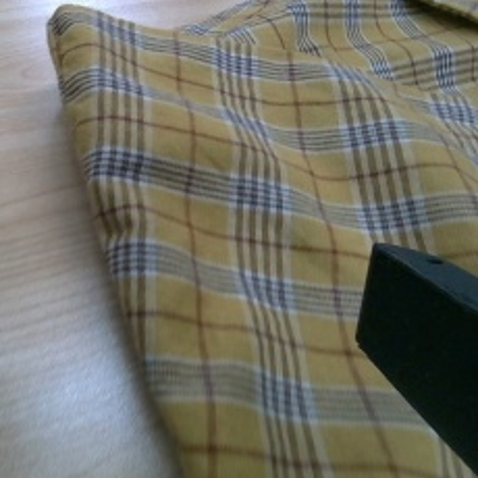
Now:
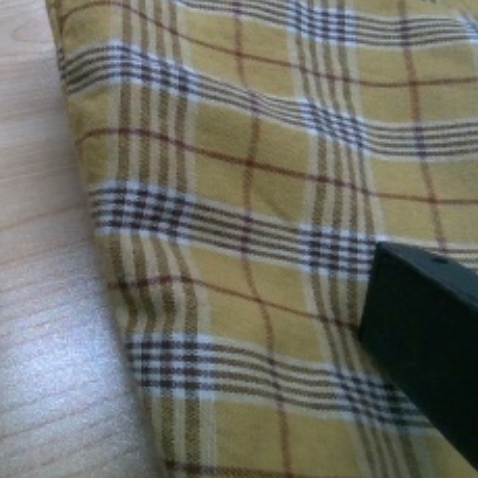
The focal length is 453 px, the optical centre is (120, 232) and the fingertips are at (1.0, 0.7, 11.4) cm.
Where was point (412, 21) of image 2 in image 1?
[296, 65]
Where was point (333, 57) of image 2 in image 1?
[243, 85]
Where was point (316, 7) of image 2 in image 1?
[232, 53]
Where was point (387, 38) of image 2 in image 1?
[280, 75]
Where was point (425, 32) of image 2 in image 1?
[303, 72]
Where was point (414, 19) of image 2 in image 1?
[297, 64]
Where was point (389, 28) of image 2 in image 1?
[281, 68]
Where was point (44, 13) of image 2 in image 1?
[47, 56]
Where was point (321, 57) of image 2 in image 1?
[235, 84]
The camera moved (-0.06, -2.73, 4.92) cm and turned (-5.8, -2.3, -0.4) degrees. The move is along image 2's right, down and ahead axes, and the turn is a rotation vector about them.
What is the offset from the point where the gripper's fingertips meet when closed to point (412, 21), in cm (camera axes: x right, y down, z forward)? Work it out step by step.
In image 1: (296, 65)
Lens distortion: small
Corrected for the turn = (296, 65) rotated by (5.8, 2.3, 0.4) degrees = (327, 9)
Disparity in x = 327 − 412 = -85 px
Pixels from centre = 327 − 120 = 207 px
Depth = (focal length × move right − pixels from centre × move ahead) / disparity = (453 × (-0.06) − 207 × 4.92) / (-85) = (-27.18 − 1018.44) / (-85) = -1045.62 / (-85) = 12.3 cm
Right of the camera ≈ 8.0 cm
Down from the camera ≈ -5.9 cm
Offset = (right, down, depth) − fingertips = (8.0, -5.9, 12.3) − (1.0, 0.7, 11.4) = (7.0, -6.6, 0.9) cm
Between the fingers? no
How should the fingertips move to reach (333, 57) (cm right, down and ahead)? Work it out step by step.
In image 1: (243, 85)
Lens distortion: small
Corrected for the turn = (243, 85) rotated by (5.8, 2.3, 0.4) degrees = (269, 31)
Disparity in x = 269 − 333 = -64 px
Pixels from centre = 269 − 120 = 149 px
Depth = (focal length × move right − pixels from centre × move ahead) / disparity = (453 × (-0.06) − 149 × 4.92) / (-64) = (-27.18 − 733.08) / (-64) = -760.26 / (-64) = 11.9 cm
Right of the camera = (x − centre x) × depth / focal length = (333 − 120) × 11.9 / 453 = 5.6 cm
Down from the camera = (y − centre y) × depth / focal length = (57 − 232) × 11.9 / 453 = -4.6 cm
Offset = (right, down, depth) − fingertips = (5.6, -4.6, 11.9) − (1.0, 0.7, 11.4) = (4.6, -5.3, 0.5) cm
Between the fingers? no
